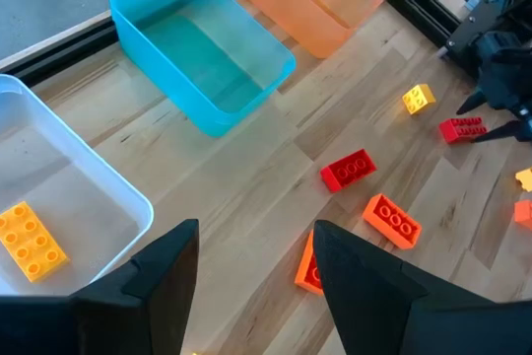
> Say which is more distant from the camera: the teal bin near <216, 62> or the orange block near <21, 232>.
The teal bin.
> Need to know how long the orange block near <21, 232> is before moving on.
6.6 cm.
